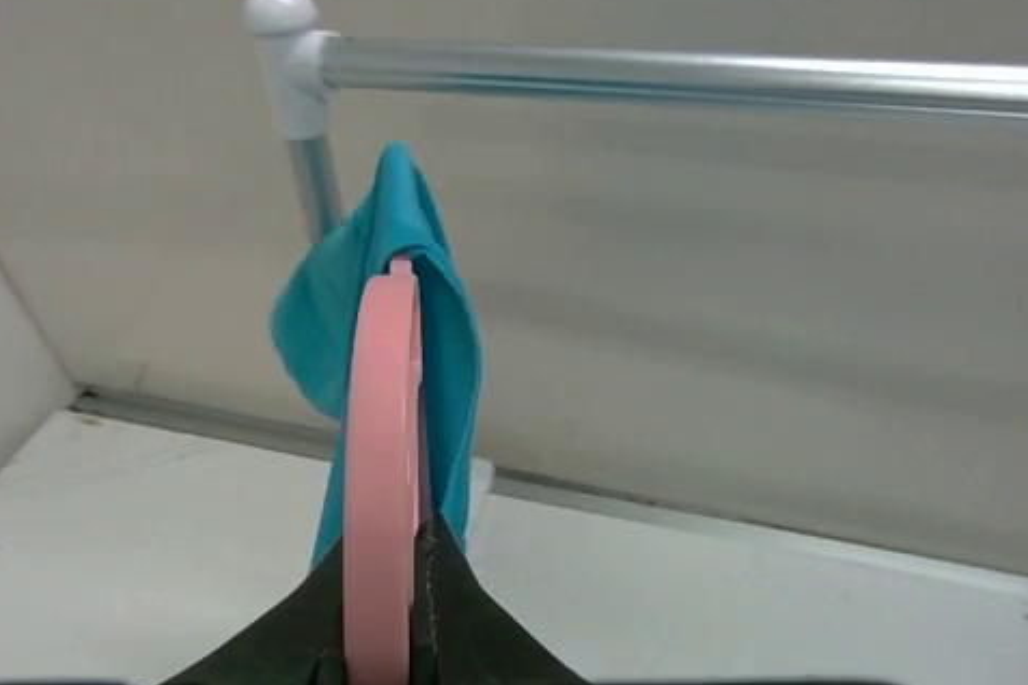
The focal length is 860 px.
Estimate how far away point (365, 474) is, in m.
0.10
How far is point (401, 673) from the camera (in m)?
0.08
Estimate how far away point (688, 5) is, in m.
0.51
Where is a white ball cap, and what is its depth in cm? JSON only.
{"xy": [281, 7], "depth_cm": 35.1}
